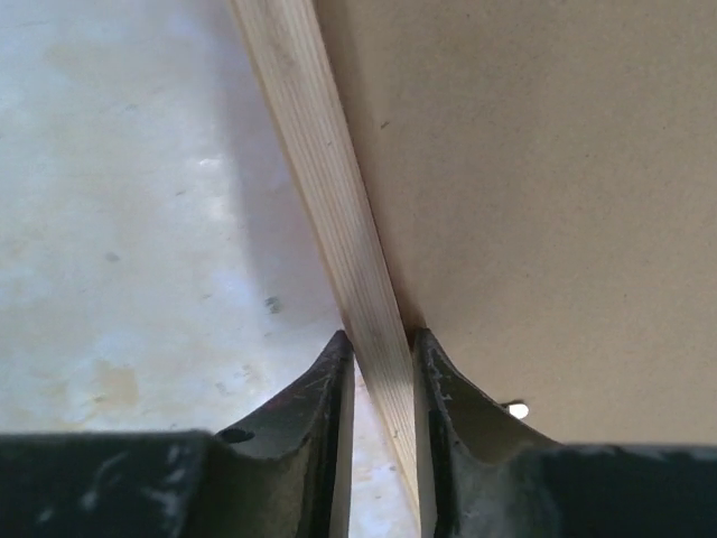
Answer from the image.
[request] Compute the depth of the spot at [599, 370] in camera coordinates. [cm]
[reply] Around 17.7 centimetres.
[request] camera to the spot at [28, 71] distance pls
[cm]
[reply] Its depth is about 10.9 centimetres.
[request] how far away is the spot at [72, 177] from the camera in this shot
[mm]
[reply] It's roughly 121 millimetres from the lens.
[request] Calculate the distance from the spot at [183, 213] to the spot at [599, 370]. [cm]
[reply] Roughly 15.5 centimetres in a straight line.
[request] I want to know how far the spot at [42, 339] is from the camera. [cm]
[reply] It's 14.3 centimetres away.
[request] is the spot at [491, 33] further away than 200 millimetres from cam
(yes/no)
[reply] no
